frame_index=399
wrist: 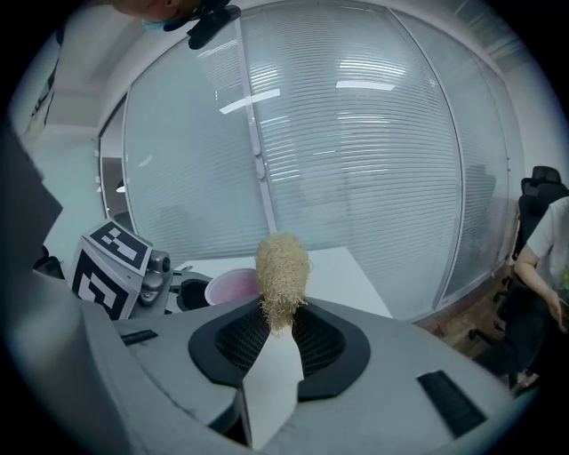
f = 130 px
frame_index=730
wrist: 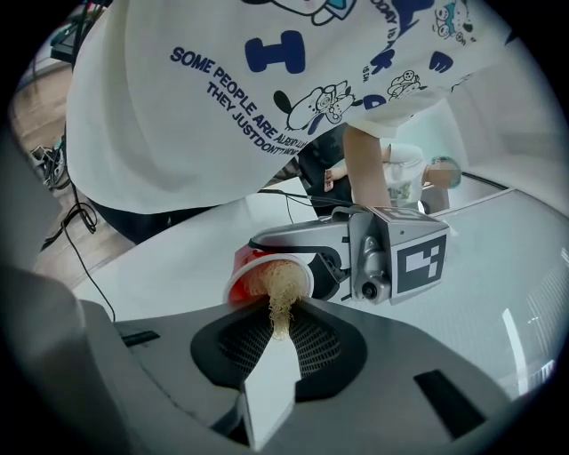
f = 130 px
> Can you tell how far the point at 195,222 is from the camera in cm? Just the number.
23.5
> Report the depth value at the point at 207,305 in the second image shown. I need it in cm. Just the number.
21.0
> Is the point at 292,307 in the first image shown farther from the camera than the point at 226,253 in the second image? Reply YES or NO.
NO
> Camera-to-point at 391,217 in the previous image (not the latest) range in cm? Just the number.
48.9
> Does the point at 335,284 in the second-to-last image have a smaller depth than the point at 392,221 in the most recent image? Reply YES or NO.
NO
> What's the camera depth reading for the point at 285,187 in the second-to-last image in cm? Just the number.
51.4
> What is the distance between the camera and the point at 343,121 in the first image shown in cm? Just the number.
41.5
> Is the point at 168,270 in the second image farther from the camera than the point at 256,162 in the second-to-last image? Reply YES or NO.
NO
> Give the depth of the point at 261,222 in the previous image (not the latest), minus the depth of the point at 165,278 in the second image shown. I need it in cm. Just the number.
39.7
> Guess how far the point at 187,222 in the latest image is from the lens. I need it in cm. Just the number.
22.5
